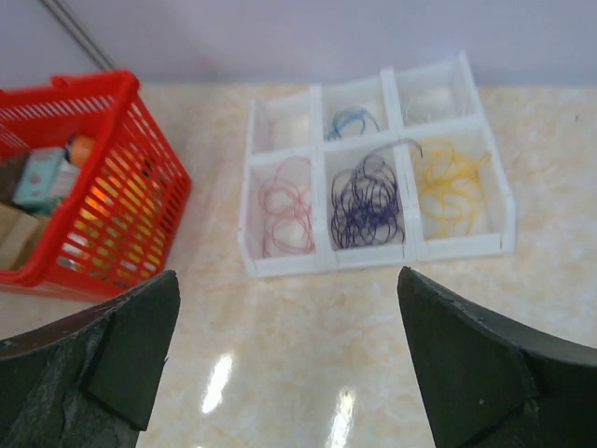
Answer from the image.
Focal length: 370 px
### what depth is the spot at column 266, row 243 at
Around 59.4 centimeters

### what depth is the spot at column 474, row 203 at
Around 52.6 centimeters

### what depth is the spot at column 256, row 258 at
Around 55.2 centimeters

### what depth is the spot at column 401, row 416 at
Around 43.4 centimeters

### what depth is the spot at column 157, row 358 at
Around 12.3 centimeters

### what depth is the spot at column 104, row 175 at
Around 48.4 centimeters

